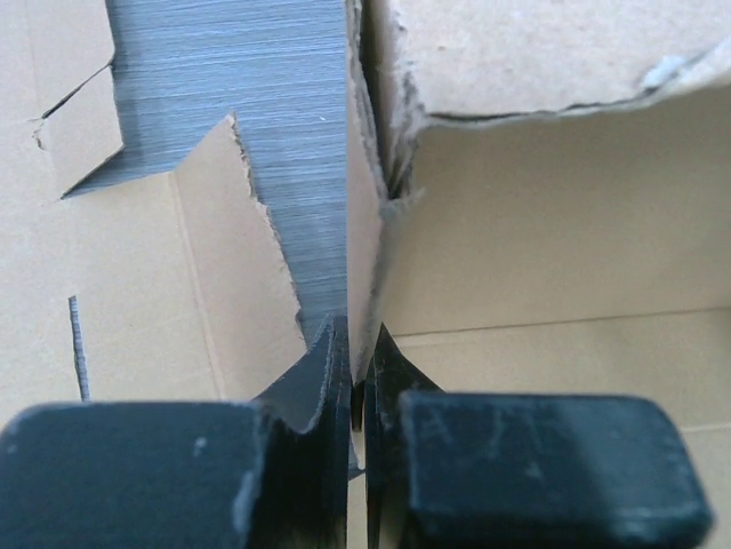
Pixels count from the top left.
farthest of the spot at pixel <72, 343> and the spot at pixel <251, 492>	The spot at pixel <72, 343>.
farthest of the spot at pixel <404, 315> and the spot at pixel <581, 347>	The spot at pixel <581, 347>.
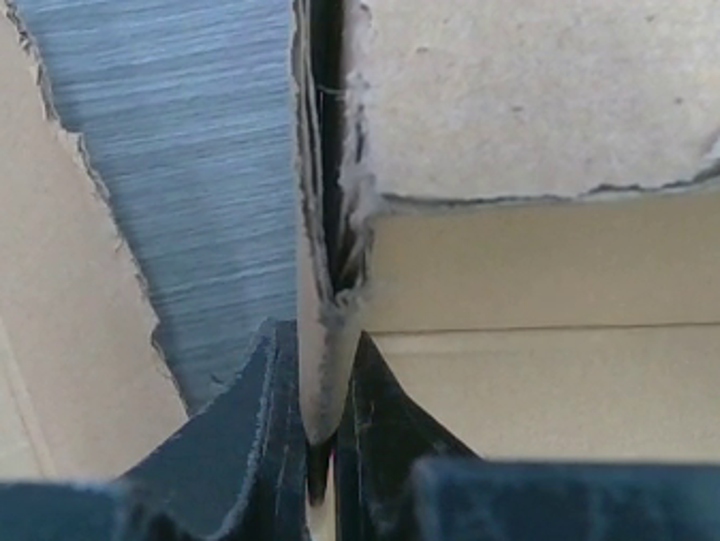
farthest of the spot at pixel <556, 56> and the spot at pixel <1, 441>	The spot at pixel <1, 441>.
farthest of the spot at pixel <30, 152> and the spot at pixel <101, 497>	The spot at pixel <30, 152>.
